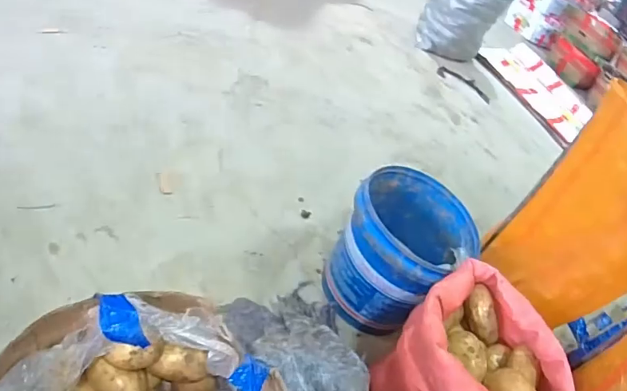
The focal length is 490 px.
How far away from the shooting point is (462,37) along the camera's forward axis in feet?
7.38

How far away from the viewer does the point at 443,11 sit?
218.1 centimetres

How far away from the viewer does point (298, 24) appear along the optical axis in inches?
80.59

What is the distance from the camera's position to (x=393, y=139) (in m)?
1.61

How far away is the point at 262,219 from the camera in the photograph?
1.14 meters

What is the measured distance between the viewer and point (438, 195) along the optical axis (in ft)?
3.46

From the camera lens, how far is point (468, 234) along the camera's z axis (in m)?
0.99

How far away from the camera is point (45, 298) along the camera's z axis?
785 millimetres

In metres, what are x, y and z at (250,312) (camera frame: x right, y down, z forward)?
(-0.116, 0.215, 0.885)

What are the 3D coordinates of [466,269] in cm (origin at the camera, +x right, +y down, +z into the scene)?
(25.9, 11.1, 79.1)

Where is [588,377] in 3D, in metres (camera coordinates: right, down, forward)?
(0.474, 0.260, 0.686)

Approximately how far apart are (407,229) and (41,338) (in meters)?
0.79

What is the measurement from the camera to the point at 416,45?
2.29 metres
